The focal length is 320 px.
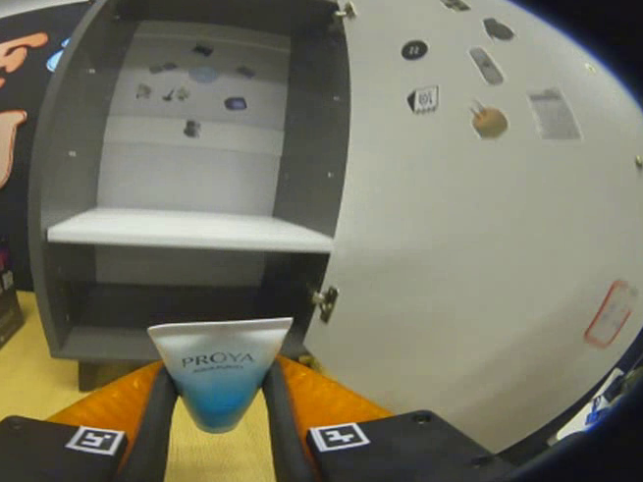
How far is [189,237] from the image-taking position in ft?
1.220

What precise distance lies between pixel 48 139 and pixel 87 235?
0.458ft

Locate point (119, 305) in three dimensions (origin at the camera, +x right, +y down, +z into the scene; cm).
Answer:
(-38.9, 14.8, 52.8)

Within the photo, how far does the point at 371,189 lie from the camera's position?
0.437 m

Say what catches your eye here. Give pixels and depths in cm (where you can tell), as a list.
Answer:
- tube (219, 369): 11.3 cm
- hinge (326, 300): 52.4 cm
- cabinet (75, 183): 36.8 cm
- white shelf (188, 230)

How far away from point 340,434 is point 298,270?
54.6 cm

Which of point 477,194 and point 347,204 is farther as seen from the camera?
point 347,204

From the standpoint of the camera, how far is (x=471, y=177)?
0.294m

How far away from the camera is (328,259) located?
523 mm

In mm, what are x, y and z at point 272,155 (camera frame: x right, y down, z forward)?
(-111, -242, 766)

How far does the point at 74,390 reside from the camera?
35.7 centimetres

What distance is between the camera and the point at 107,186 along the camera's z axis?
1.977ft

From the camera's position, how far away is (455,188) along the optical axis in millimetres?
314

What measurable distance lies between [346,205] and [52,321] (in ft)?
1.515

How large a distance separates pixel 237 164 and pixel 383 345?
569mm

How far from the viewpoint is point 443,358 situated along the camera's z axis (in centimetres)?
31.1

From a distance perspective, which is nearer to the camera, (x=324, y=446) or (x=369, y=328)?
(x=324, y=446)

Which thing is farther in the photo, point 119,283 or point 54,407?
point 119,283
